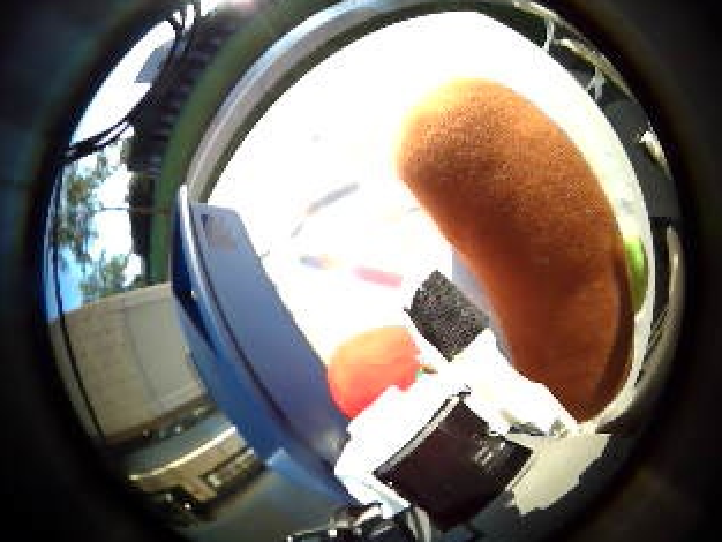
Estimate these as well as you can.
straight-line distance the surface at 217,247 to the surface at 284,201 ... 0.09 m
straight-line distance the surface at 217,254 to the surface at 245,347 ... 0.10 m
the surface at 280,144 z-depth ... 0.18 m
